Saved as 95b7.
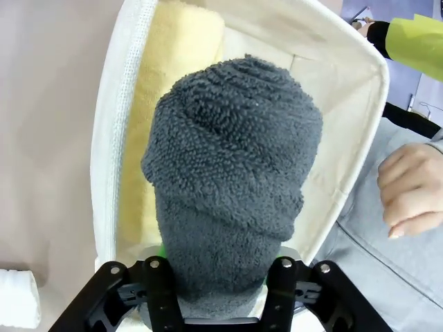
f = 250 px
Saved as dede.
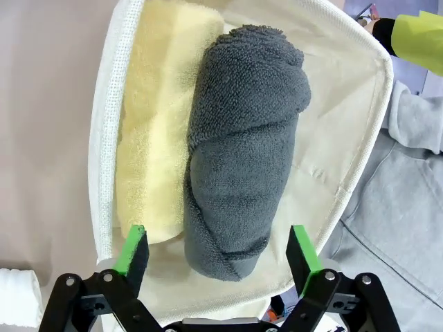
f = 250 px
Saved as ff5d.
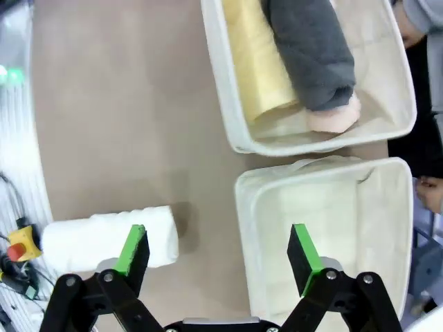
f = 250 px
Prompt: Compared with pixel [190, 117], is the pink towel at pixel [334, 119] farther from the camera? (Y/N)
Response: N

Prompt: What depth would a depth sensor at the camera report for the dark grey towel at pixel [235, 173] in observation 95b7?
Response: Depth: 3.2 inches.

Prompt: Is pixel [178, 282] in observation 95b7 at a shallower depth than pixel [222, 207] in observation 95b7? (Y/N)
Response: N

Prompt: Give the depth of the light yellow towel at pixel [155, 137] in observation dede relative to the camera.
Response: About 7.0 inches.

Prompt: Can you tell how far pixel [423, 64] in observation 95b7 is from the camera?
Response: 36.8 inches, roughly.

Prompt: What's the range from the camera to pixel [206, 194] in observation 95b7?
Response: About 3.3 inches.

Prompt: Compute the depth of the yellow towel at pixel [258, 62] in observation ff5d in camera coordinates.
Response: Roughly 10.8 inches from the viewpoint.

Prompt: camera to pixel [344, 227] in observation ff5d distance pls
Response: Approximately 14.9 inches.

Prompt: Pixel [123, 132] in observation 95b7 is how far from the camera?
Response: Roughly 4.4 inches.

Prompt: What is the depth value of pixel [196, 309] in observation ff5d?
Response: Its depth is about 15.2 inches.

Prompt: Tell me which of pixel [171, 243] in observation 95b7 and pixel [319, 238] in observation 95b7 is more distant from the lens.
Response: The farther one is pixel [319, 238] in observation 95b7.

